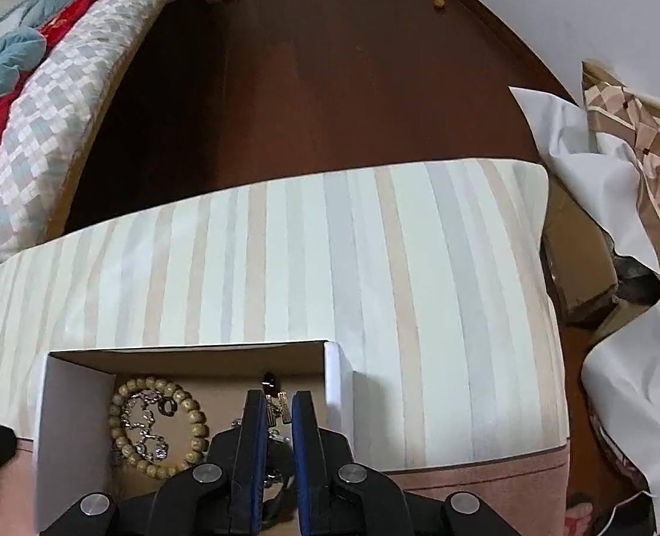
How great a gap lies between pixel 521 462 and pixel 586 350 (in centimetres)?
53.4

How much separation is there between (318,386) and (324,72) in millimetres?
1024

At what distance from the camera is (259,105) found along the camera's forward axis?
963mm

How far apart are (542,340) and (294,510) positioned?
0.17 meters

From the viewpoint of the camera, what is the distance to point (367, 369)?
19.7cm

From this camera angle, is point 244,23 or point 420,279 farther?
point 244,23

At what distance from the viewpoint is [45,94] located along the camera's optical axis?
0.44 metres

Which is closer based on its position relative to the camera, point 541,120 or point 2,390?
point 2,390

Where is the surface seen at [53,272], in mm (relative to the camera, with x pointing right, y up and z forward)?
(-261, 3, 275)

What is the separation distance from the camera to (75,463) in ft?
0.52

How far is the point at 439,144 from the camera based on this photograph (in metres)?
0.80

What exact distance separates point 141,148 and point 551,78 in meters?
1.22

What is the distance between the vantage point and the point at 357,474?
0.07 m

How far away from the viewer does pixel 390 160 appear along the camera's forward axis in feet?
2.62

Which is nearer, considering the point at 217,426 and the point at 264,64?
the point at 217,426

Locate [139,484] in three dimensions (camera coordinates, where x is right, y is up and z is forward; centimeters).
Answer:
(-12.0, -14.0, 18.2)

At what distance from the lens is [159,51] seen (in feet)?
4.27

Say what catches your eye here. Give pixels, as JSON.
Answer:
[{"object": "beaded bracelet", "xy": [198, 428]}]
